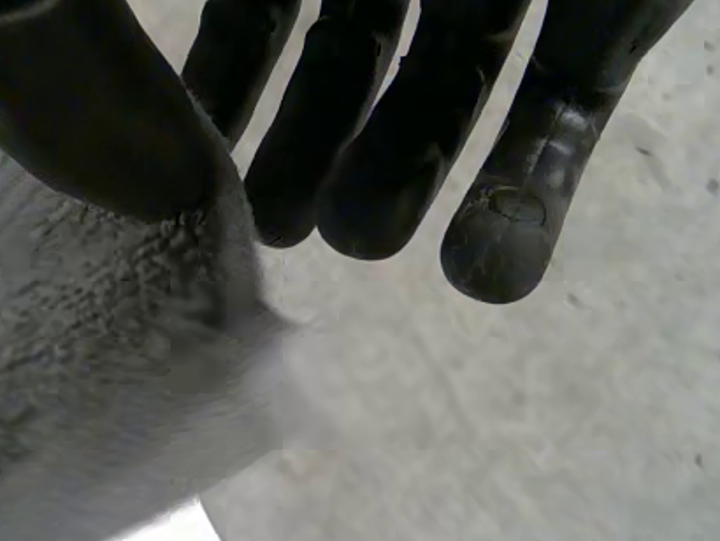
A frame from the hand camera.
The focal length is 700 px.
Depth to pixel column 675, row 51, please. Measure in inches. 26 inches
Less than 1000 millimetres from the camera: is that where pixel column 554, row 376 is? Yes
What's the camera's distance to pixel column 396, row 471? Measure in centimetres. 70 centimetres
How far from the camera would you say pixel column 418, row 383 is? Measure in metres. 0.70 metres
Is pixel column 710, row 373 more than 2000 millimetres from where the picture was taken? No
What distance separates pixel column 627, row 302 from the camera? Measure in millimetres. 663 millimetres
